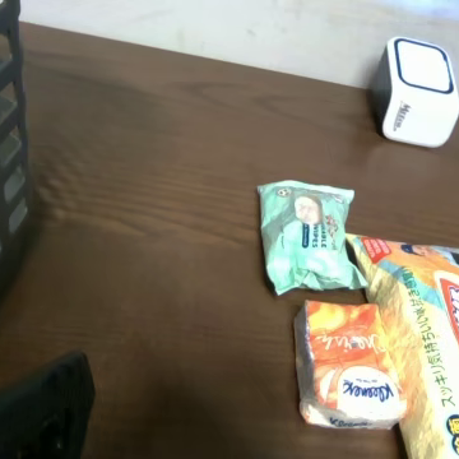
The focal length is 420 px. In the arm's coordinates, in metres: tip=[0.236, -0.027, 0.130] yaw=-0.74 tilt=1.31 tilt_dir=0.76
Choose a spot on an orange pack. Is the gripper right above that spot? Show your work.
Orange pack: at (348, 374)
Spot straight below the gripper: below the picture
Gap right in the picture: about 0.064 m
Gap up in the picture: about 0.071 m
Picture right, in the arm's axes = (cos(yaw), sin(yaw)) = (cos(-0.74), sin(-0.74)) = (0.738, -0.674)
Picture up, in the arm's axes = (-sin(yaw), cos(yaw)) = (0.674, 0.738)
Move = gap right * picture right + gap up * picture up = 0.064 * (0.738, -0.674) + 0.071 * (0.674, 0.738) = (0.095, 0.009) m
Goal = tip + move = (0.236, -0.027) + (0.095, 0.009) = (0.331, -0.018) m
Length of the move = sqrt(0.095^2 + 0.009^2) = 0.095 m
Lined up (within 0.02 m)? 0.095 >= 0.02, so no
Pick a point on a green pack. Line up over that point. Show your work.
Green pack: at (305, 209)
Spot straight below the gripper: below the picture
Gap right in the picture: about 0.040 m
Gap up in the picture: about 0.199 m
Picture right, in the arm's axes = (cos(yaw), sin(yaw)) = (cos(-0.74), sin(-0.74)) = (0.738, -0.674)
Picture up, in the arm's axes = (-sin(yaw), cos(yaw)) = (0.674, 0.738)
Move = gap right * picture right + gap up * picture up = 0.040 * (0.738, -0.674) + 0.199 * (0.674, 0.738) = (0.164, 0.120) m
Goal = tip + move = (0.236, -0.027) + (0.164, 0.120) = (0.400, 0.093) m
Length of the move = sqrt(0.164^2 + 0.120^2) = 0.203 m
Lined up already (within 0.02 m)? 0.203 >= 0.02, so no
